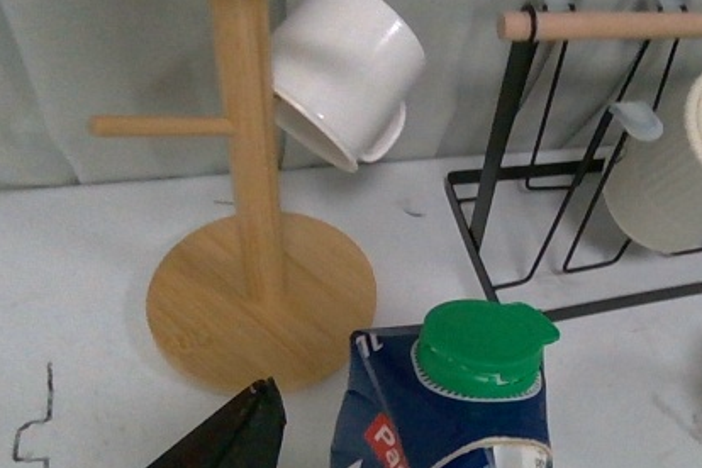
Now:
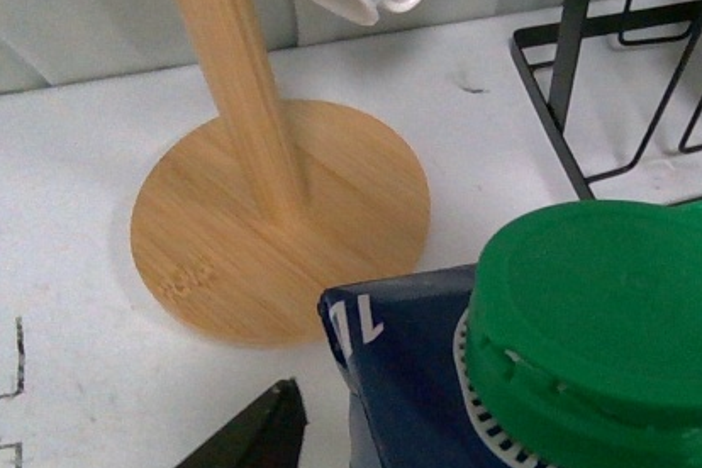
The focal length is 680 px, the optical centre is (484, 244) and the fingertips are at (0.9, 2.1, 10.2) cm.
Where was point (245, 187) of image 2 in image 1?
[237, 274]
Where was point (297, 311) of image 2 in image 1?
[271, 368]
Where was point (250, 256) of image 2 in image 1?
[238, 326]
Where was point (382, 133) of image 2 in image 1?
[344, 241]
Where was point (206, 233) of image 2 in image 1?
[205, 307]
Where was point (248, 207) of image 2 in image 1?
[238, 290]
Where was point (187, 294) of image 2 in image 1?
[189, 351]
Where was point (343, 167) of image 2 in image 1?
[312, 265]
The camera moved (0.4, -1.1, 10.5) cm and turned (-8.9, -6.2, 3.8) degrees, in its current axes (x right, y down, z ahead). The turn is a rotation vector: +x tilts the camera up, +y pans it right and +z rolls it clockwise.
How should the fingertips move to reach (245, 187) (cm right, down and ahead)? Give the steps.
In image 1: (237, 274)
Lens distortion: small
Without the rotation = (237, 274) rotated by (8.9, 6.2, -3.8) degrees = (316, 182)
Shift in x = 316 − 245 = 71 px
Pixels from centre = 316 − 484 = -168 px
Depth = (focal length × move right − pixels from centre × move ahead) / shift = (680 × 0.4 − (-168) × 10.5) / 71 = (272 − (-1764)) / 71 = 2036 / 71 = 28.7 cm
Right of the camera = (x − centre x) × depth / focal length = (245 − 484) × 28.7 / 680 = -10.1 cm
Down from the camera = (y − centre y) × depth / focal length = (187 − 244) × 28.7 / 680 = -2.4 cm
Offset = (right, down, depth) − fingertips = (-10.1, -2.4, 28.7) − (0.9, 2.1, 10.2) = (-11.0, -4.5, 18.5) cm
Would closing now pinch that exact spot? no
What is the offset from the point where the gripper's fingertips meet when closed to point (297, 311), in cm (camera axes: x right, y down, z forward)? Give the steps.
In image 1: (271, 368)
Lens distortion: small
Without the rotation = (271, 368) rotated by (8.9, 6.2, -3.8) degrees = (357, 270)
Shift in x = 357 − 297 = 60 px
Pixels from centre = 357 − 484 = -127 px
Depth = (focal length × move right − pixels from centre × move ahead) / shift = (680 × 0.4 − (-127) × 10.5) / 60 = (272 − (-1333.5)) / 60 = 1605.5 / 60 = 26.8 cm
Right of the camera = (x − centre x) × depth / focal length = (297 − 484) × 26.8 / 680 = -7.4 cm
Down from the camera = (y − centre y) × depth / focal length = (311 − 244) × 26.8 / 680 = 2.6 cm
Offset = (right, down, depth) − fingertips = (-7.4, 2.6, 26.8) − (0.9, 2.1, 10.2) = (-8.3, 0.5, 16.6) cm
Would closing now pinch that exact spot? no
